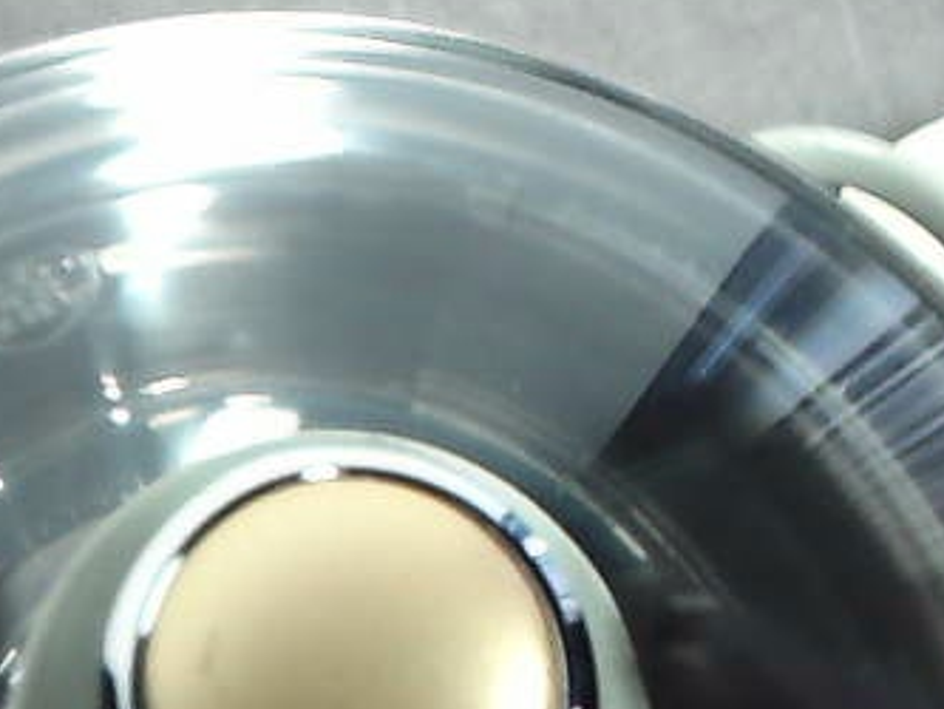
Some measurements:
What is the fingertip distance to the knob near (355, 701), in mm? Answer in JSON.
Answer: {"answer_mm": 53}
